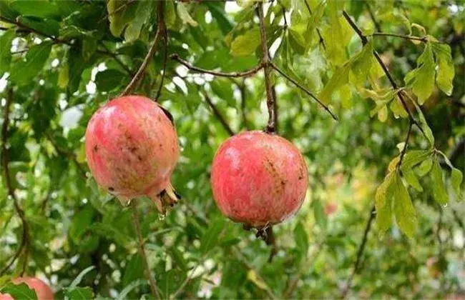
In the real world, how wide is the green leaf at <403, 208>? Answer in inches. approximately 0.7 inches
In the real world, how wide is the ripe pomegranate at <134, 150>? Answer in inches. approximately 3.7 inches
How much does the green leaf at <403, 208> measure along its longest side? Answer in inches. approximately 2.4 inches
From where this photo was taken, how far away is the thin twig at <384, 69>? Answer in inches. approximately 38.1 inches
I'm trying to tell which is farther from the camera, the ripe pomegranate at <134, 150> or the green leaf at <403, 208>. the green leaf
